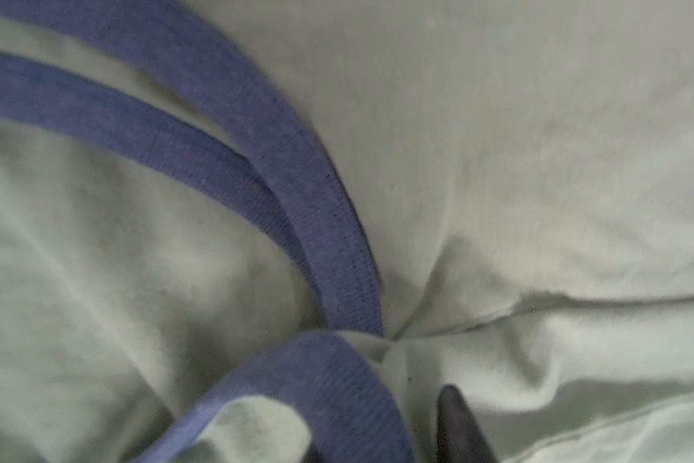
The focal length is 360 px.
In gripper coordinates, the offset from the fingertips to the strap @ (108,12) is 0.065 meters to the left, 0.088 meters up and 0.035 meters forward.
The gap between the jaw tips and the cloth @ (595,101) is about 0.098 meters.
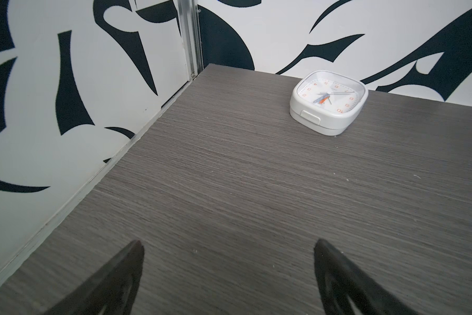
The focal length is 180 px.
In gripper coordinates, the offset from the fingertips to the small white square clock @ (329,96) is 0.158 meters to the right, 0.040 meters up and 0.203 meters forward.
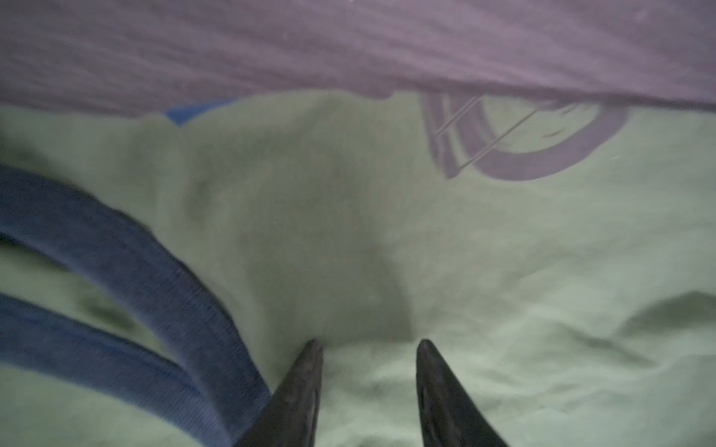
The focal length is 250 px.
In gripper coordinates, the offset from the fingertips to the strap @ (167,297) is 0.070 meters to the left, 0.023 meters up and 0.009 meters forward.
